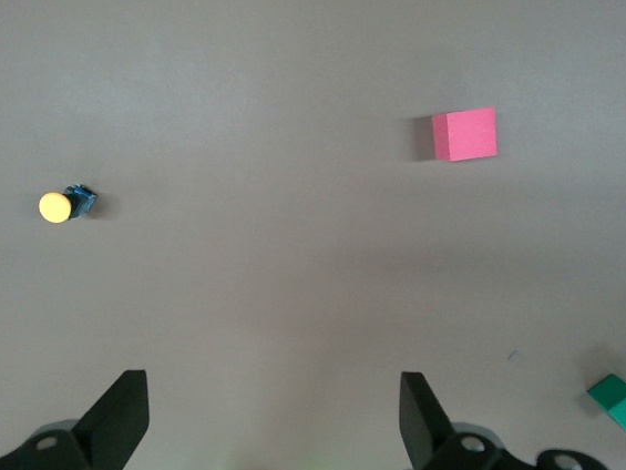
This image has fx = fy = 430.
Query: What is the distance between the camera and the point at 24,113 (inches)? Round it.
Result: 23 in
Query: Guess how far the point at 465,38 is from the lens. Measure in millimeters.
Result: 567 mm
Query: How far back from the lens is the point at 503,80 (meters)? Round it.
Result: 0.58 m
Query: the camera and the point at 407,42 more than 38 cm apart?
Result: Yes
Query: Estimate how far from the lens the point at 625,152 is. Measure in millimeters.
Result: 606 mm
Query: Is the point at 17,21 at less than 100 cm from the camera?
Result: Yes
